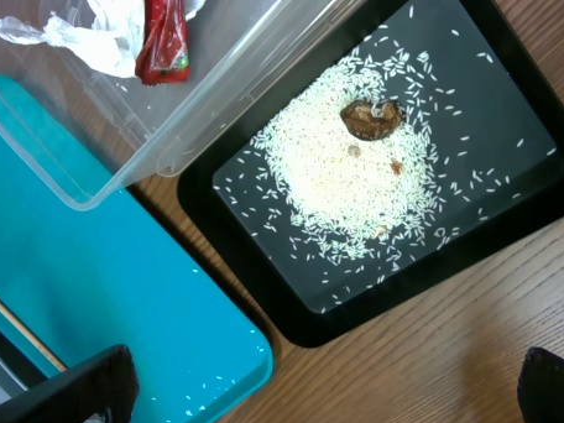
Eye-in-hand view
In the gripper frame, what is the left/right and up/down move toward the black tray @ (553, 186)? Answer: 0.164 m right, 0.026 m down
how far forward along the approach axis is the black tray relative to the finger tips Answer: 0.203 m
